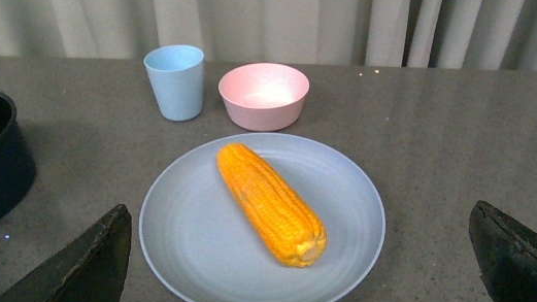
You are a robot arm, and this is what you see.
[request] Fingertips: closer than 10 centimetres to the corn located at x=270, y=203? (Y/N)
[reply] N
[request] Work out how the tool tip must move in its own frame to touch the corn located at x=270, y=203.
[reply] left by 0.4 centimetres, down by 17.2 centimetres and forward by 20.0 centimetres
